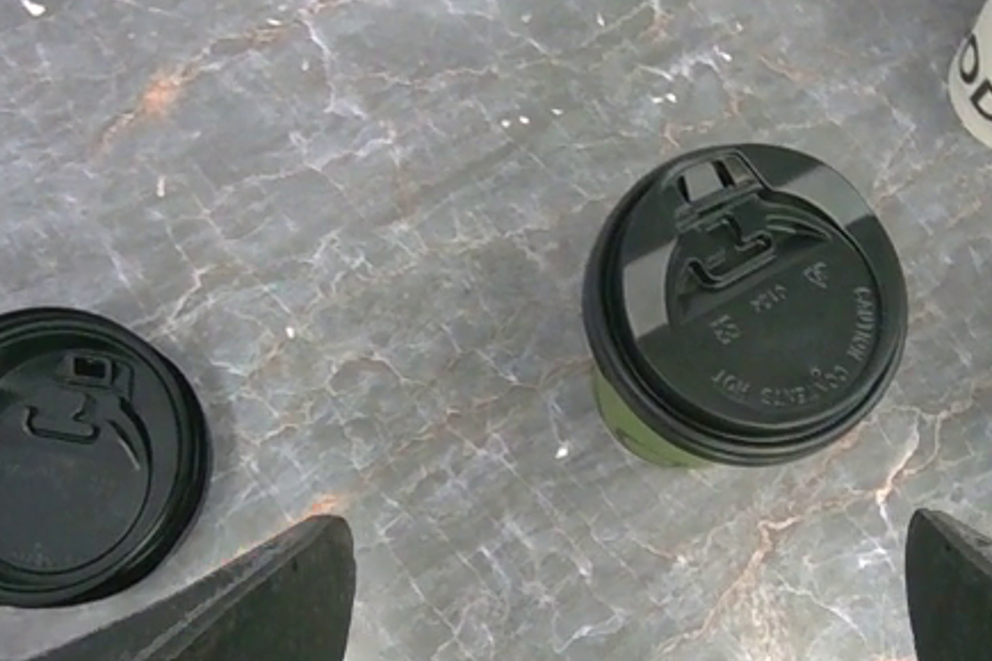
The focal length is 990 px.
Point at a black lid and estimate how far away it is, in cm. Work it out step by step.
Position in the image: (49, 445)
Edges: (46, 308), (46, 605)
Size in pixels = 605 − 308 = 297 px
Actual size ≈ 9.4 cm
Depth = focal length × actual size ÷ size in pixels = 990 × 9.4 ÷ 297 = 31.3 cm
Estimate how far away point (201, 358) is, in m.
0.35
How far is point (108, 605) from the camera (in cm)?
32.5
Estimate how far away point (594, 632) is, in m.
0.35
